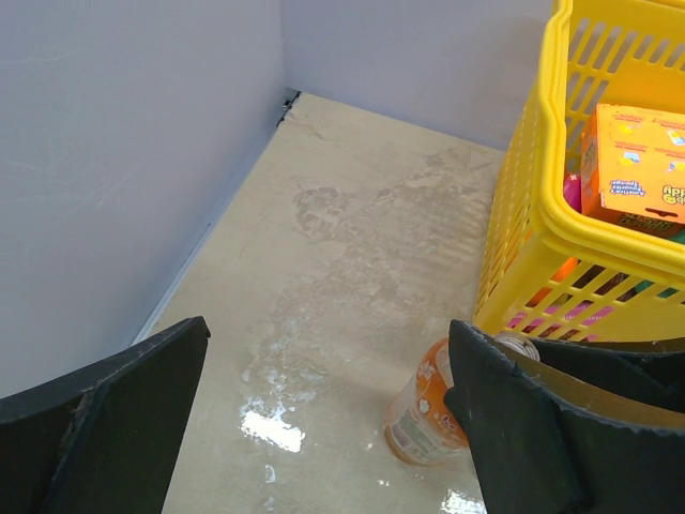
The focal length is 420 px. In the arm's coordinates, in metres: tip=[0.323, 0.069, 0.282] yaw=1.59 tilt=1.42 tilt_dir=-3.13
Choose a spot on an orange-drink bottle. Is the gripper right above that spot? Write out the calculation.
Orange-drink bottle: at (424, 436)
Going straight down, the gripper lands at: (316, 451)
Error right in the image ≈ 0.071 m
Error up in the image ≈ -0.008 m (measured parallel to the ground, though from here the point appears above the landing spot)
Image right, in the arm's axes = (cos(yaw), sin(yaw)) = (cos(1.59), sin(1.59)) = (-0.019, 1.000)
Image up, in the arm's axes = (-sin(yaw), cos(yaw)) = (-1.000, -0.019)
Move = error right × image right + error up × image up = 0.071 × (-0.019, 1.000) + (-0.008) × (-1.000, -0.019) = (0.007, 0.071) m
Target = tip + move = (0.323, 0.069) + (0.007, 0.071) = (0.330, 0.140) m
Distance to move = √(0.007² + 0.071²) = 0.071 m
Lined up (within 0.02 m)? 0.071 ≥ 0.02, so no
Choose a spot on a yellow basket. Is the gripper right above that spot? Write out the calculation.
Yellow basket: at (610, 50)
Going straight down, the gripper lands at: (316, 451)
Error right in the image ≈ 0.278 m
Error up in the image ≈ 0.340 m
Image right, in the arm's axes = (cos(yaw), sin(yaw)) = (cos(1.59), sin(1.59)) = (-0.019, 1.000)
Image up, in the arm's axes = (-sin(yaw), cos(yaw)) = (-1.000, -0.019)
Move = error right × image right + error up × image up = 0.278 × (-0.019, 1.000) + 0.340 × (-1.000, -0.019) = (-0.345, 0.272) m
Target = tip + move = (0.323, 0.069) + (-0.345, 0.272) = (-0.022, 0.341) m
Distance to move = √((-0.345)² + 0.272²) = 0.439 m
Lined up (within 0.02 m)? 0.439 ≥ 0.02, so no
